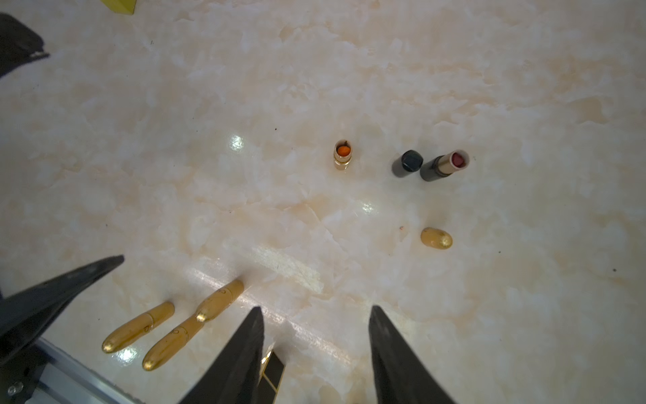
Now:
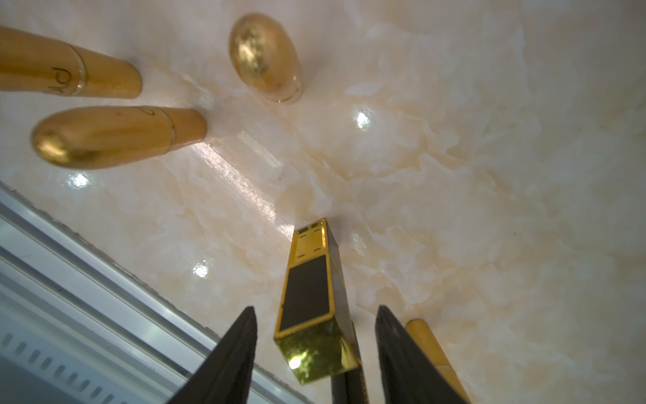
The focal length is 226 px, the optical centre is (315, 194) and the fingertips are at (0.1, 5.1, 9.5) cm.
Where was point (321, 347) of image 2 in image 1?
out of view
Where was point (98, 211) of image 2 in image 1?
[155, 384]
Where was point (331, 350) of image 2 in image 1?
out of view
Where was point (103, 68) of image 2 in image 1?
[159, 313]
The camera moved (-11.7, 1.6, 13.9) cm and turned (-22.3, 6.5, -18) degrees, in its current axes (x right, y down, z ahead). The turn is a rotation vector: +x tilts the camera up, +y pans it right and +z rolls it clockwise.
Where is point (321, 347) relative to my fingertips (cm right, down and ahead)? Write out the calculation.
Match in image 1: out of view, so can't triangulate
Depth ≈ 7.5 cm
Right of the camera ≈ 0.2 cm
Down from the camera ≈ 4.8 cm
Offset = (right, down, depth) − fingertips = (0.2, 4.8, 7.5) − (0.1, 5.1, 9.5) = (0.1, -0.3, -2.0) cm
Between the fingers? maybe
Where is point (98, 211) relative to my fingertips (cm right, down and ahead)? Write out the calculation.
Match in image 1: (155, 384)
Lens distortion: small, but non-square pixels can throw off triangulation
Depth ≈ 14.4 cm
Right of the camera = (x − centre x) × depth / focal length = (98 − 315) × 14.4 / 226 = -13.8 cm
Down from the camera = (y − centre y) × depth / focal length = (211 − 194) × 14.4 / 226 = 1.1 cm
Offset = (right, down, depth) − fingertips = (-13.8, 1.1, 14.4) − (0.1, 5.1, 9.5) = (-13.9, -4.0, 4.9) cm
Between the fingers? no
